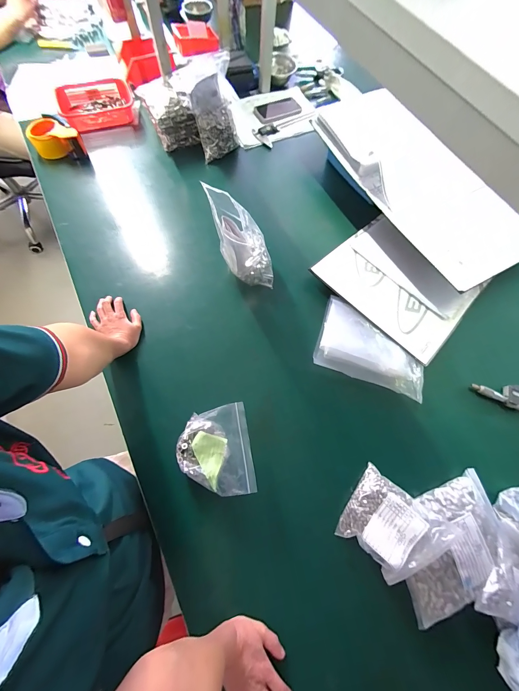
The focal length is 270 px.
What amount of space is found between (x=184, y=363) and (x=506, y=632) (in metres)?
0.735

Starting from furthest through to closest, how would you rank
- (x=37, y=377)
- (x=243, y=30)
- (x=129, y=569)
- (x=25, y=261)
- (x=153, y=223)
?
(x=25, y=261) → (x=243, y=30) → (x=153, y=223) → (x=129, y=569) → (x=37, y=377)

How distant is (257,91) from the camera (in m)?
0.944

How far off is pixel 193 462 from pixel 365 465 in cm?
33.6

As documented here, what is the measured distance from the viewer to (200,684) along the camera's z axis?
243mm

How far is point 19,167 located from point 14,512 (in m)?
1.672

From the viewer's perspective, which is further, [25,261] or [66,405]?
[25,261]

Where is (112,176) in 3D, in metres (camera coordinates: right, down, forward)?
(-0.442, -0.507, 0.810)

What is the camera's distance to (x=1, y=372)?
237 millimetres

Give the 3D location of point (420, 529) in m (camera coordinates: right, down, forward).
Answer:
(0.271, 0.310, 0.455)

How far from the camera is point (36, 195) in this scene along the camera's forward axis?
1.581m

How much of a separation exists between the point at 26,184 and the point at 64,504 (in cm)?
203.1

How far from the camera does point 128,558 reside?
0.394 m

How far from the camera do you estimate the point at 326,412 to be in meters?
0.582

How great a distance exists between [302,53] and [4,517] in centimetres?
172.4

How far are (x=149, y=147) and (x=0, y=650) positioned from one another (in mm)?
1107

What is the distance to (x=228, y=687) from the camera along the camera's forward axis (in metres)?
0.389

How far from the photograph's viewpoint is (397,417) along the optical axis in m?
0.567

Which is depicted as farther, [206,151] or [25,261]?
[25,261]

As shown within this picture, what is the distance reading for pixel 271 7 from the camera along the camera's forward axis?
76.4 centimetres

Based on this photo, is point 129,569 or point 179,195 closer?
point 129,569

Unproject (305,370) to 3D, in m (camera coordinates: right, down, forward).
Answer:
(0.102, 0.055, 0.605)

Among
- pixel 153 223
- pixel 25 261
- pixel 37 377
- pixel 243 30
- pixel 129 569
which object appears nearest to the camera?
pixel 37 377
